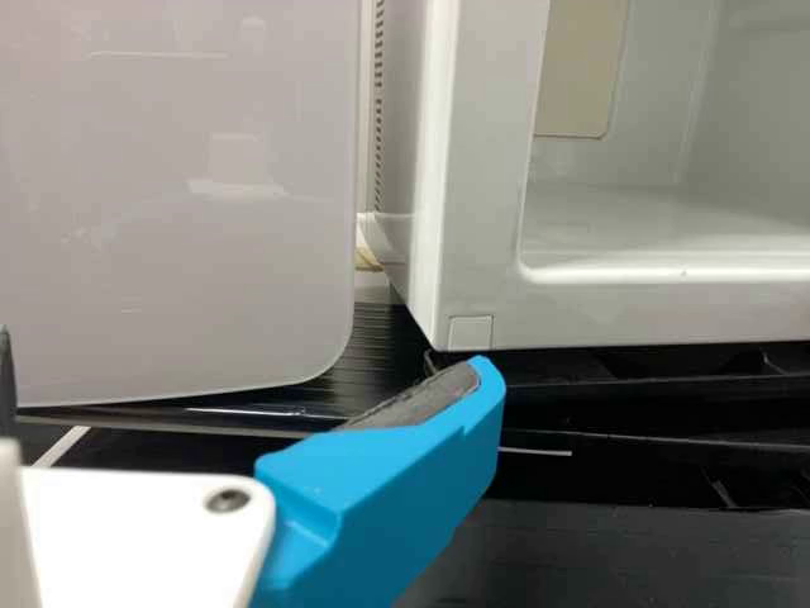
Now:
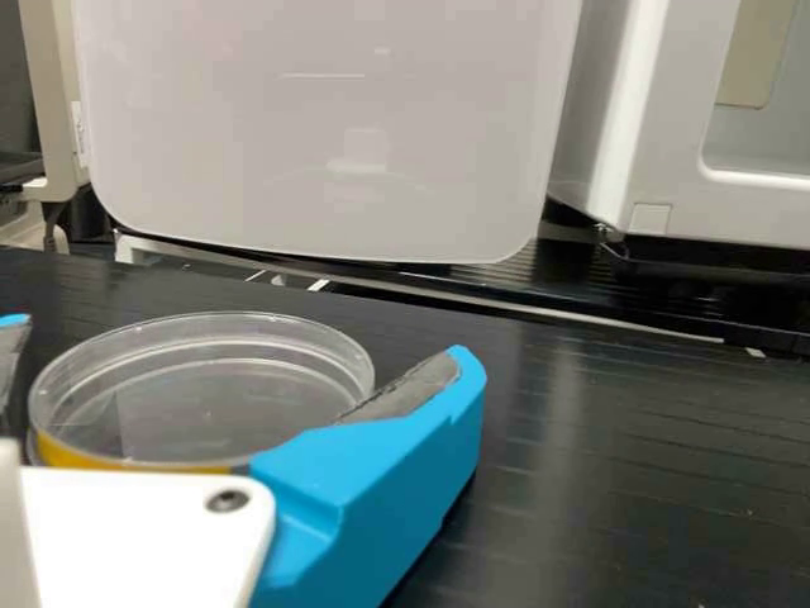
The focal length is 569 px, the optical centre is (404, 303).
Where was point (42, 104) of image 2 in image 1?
out of view
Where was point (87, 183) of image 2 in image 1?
out of view
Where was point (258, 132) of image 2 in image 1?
out of view
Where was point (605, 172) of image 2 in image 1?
[419, 272]
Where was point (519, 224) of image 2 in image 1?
[327, 341]
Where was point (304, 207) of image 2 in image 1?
[42, 346]
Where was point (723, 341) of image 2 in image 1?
[570, 453]
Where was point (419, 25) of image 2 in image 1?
[152, 116]
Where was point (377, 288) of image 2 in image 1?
[162, 432]
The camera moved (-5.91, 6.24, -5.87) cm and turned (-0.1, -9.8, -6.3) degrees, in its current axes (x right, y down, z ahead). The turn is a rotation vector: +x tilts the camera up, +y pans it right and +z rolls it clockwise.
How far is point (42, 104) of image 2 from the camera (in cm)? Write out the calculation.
Match in image 1: out of view, so can't triangulate
Depth ≈ 48.5 cm
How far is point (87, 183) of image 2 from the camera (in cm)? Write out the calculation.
Match in image 1: out of view, so can't triangulate
Depth ≈ 53.1 cm
